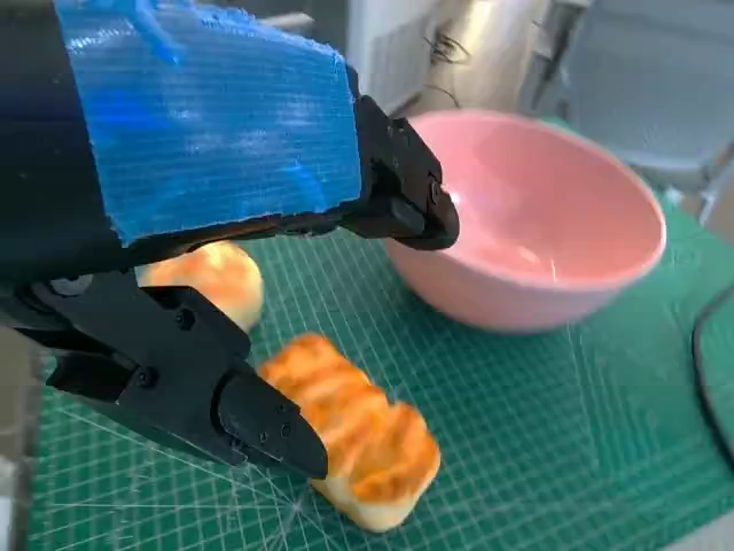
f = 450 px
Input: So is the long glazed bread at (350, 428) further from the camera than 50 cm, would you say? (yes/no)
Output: no
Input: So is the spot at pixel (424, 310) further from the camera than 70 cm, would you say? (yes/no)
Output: no
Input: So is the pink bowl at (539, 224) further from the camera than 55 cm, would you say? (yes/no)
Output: no
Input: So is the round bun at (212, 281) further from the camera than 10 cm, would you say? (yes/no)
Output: yes
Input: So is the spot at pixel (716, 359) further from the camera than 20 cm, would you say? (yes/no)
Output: yes
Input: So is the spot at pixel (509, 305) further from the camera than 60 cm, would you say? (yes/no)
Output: no
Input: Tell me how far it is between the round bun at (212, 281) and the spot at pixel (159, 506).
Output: 12.7 cm
